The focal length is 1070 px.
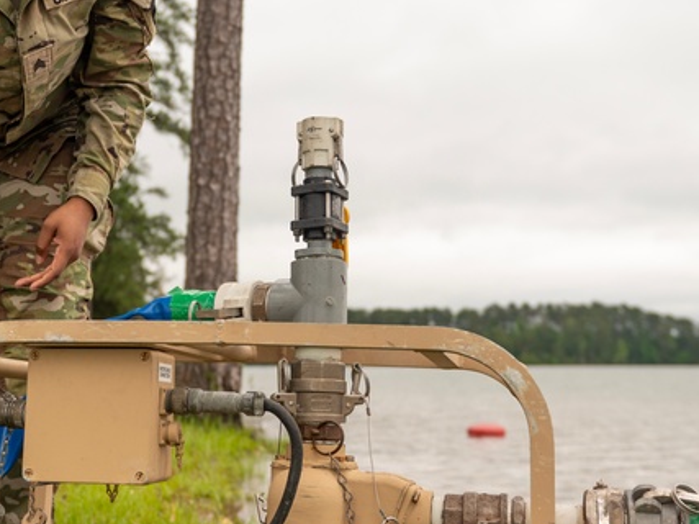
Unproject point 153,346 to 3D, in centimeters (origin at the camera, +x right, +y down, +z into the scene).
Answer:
(-39, 17, 210)

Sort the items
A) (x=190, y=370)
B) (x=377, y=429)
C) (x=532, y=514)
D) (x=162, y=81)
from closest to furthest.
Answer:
1. (x=532, y=514)
2. (x=190, y=370)
3. (x=377, y=429)
4. (x=162, y=81)

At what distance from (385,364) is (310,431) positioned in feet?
0.69

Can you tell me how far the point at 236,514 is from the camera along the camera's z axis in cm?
523

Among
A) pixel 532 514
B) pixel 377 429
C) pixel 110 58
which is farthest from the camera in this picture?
pixel 377 429

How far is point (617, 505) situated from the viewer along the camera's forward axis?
2180 millimetres

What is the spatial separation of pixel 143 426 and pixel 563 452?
401 inches

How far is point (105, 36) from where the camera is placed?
2924 mm

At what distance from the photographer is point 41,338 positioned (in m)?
2.01

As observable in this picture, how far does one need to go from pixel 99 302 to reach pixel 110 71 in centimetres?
2888

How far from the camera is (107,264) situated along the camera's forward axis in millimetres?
28968

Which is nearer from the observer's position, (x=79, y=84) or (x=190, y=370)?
(x=79, y=84)

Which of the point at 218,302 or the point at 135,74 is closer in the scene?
the point at 218,302

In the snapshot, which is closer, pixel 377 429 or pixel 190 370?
pixel 190 370

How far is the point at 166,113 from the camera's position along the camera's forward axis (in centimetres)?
2541

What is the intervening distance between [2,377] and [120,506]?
2196mm

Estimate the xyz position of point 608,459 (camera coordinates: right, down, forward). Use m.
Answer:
(2.60, 1.99, 11.12)

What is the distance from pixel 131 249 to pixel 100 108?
26.8 m

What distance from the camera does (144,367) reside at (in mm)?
2097

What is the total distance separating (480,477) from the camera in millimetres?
8011

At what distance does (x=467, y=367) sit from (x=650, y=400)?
31100 millimetres

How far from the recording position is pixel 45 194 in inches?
116

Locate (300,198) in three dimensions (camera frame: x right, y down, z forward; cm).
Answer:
(-10, -13, 221)
